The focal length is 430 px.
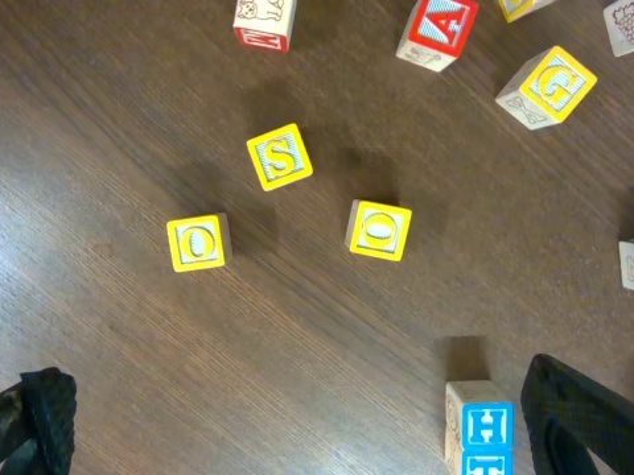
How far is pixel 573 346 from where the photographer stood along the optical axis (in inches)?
11.51

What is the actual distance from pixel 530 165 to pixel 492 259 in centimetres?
6.3

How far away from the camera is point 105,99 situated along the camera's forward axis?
26.4cm

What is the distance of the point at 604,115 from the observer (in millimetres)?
277

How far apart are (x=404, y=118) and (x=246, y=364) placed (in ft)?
0.626

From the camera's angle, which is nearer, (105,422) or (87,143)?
(87,143)

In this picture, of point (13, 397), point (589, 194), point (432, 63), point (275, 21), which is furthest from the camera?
point (589, 194)

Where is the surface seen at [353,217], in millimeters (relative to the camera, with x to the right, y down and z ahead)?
(21, -12, 259)

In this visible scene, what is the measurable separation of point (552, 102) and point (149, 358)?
291 millimetres

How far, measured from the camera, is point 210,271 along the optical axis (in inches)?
10.96

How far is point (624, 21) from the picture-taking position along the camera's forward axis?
25.6cm

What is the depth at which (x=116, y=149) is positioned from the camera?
0.877 feet

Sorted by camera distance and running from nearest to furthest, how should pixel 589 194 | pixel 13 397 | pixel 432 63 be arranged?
pixel 13 397, pixel 432 63, pixel 589 194

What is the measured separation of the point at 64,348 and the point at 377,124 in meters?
0.257

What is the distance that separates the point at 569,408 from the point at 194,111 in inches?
9.86

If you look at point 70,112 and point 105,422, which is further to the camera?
point 105,422

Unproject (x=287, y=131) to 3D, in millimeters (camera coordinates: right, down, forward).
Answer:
(-17, -59, 240)

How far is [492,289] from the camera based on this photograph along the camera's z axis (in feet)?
0.939

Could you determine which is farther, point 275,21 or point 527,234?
point 527,234

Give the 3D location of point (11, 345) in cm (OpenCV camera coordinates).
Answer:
(-21.1, 7.4, 27.8)

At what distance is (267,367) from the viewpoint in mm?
287

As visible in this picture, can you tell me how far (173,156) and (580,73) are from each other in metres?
0.239

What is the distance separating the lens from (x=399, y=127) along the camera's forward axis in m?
0.273
